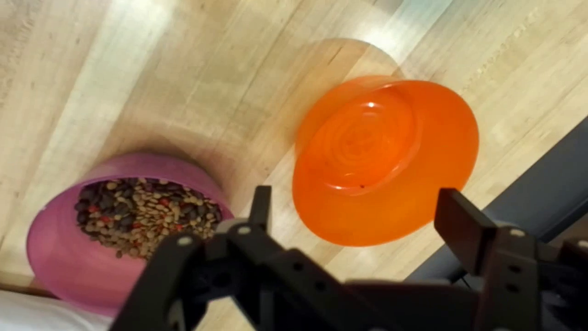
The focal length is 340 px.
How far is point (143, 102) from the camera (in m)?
0.203
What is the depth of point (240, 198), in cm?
25.6
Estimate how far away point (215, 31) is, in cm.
19.0
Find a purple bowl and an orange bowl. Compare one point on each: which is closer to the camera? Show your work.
Purple bowl: pixel (73, 258), depth ≈ 21.8 cm
Orange bowl: pixel (390, 207), depth ≈ 26.2 cm
Compare the depths: 21.8 < 26.2
Closer to the camera: purple bowl
